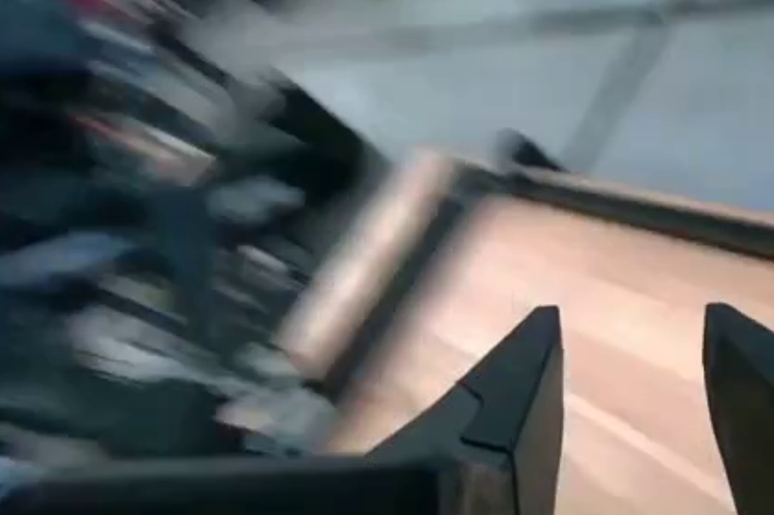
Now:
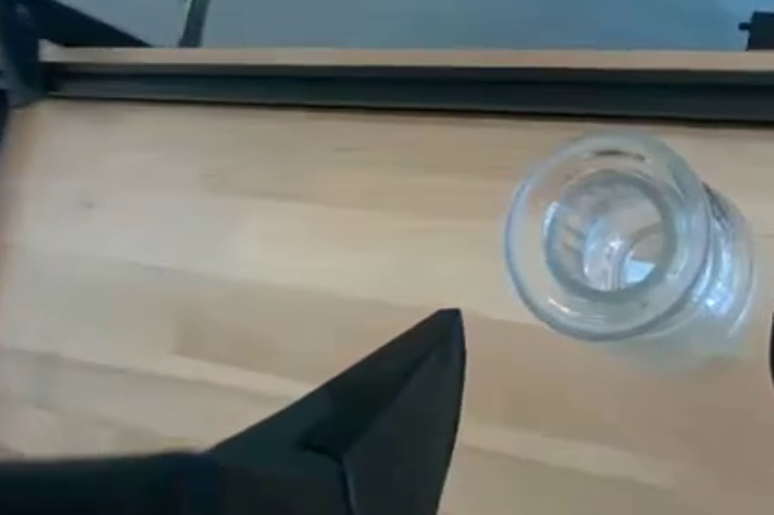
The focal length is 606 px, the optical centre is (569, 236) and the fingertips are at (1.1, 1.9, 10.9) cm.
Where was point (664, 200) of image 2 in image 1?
out of view
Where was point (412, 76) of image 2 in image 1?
[757, 229]
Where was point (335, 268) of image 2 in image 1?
[654, 343]
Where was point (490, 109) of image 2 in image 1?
out of view
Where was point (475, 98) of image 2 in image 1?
out of view
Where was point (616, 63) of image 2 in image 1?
out of view
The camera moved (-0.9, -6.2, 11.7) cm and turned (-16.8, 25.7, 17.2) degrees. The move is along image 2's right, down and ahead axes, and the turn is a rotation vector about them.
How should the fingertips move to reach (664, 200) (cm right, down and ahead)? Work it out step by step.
Match in image 1: out of view, so can't triangulate
Depth ≈ 14.6 cm
Right of the camera = (x − centre x) × depth / focal length = (664 − 569) × 14.6 / 606 = 2.3 cm
Down from the camera = (y − centre y) × depth / focal length = (200 − 236) × 14.6 / 606 = -0.9 cm
From the fingertips = (right, down, depth) − fingertips = (2.3, -0.9, 14.6) − (1.1, 1.9, 10.9) = (1.2, -2.8, 3.7) cm
Between the fingers? no
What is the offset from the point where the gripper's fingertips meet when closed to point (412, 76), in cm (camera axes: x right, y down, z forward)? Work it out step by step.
Match in image 1: (757, 229)
Lens distortion: small
Corrected for the turn = (757, 229) rotated by (16.8, -25.7, -17.2) degrees = (445, 32)
Parallax in y = 32 − 76 = -44 px
Pixels from centre = 32 − 236 = -204 px
Depth = (focal length × move down − pixels from centre × move ahead) / parallax = (606 × (-6.2) − (-204) × 11.7) / (-44) = (-3757.2 − (-2386.8)) / (-44) = -1370.4 / (-44) = 31.1 cm
Right of the camera = (x − centre x) × depth / focal length = (412 − 569) × 31.1 / 606 = -8.1 cm
Down from the camera = (y − centre y) × depth / focal length = (76 − 236) × 31.1 / 606 = -8.2 cm
From the fingertips = (right, down, depth) − fingertips = (-8.1, -8.2, 31.1) − (1.1, 1.9, 10.9) = (-9.2, -10.1, 20.2) cm
Between the fingers? no
